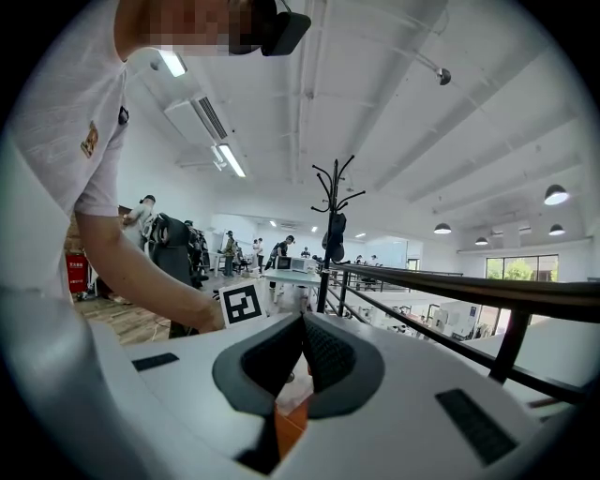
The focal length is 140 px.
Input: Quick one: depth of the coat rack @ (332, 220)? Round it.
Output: ~0.9m
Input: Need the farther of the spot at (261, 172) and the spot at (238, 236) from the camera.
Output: The spot at (238, 236)
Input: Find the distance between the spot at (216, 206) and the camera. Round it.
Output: ~4.5m
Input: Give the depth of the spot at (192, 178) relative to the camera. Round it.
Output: ~3.3m
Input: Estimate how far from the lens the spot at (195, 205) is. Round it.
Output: ~3.7m
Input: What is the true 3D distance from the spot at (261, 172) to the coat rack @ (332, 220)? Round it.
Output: ~4.2m
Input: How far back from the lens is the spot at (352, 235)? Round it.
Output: ~5.4m
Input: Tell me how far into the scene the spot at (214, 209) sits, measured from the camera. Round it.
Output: ~4.5m
